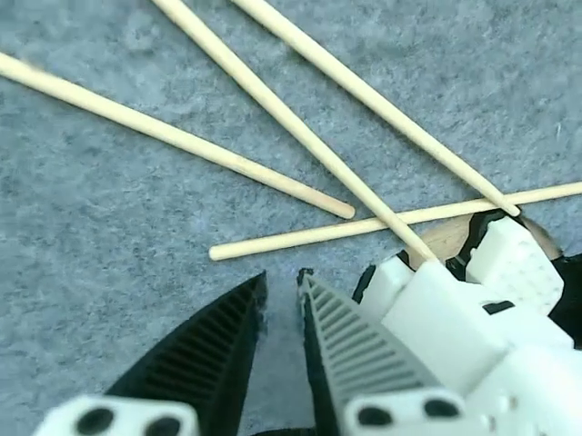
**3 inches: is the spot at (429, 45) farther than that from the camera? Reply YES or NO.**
YES.

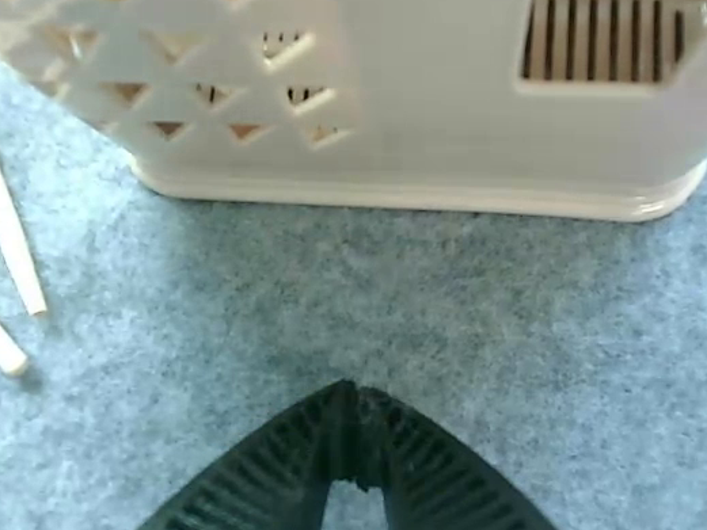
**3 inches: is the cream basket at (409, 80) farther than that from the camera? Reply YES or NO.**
YES.

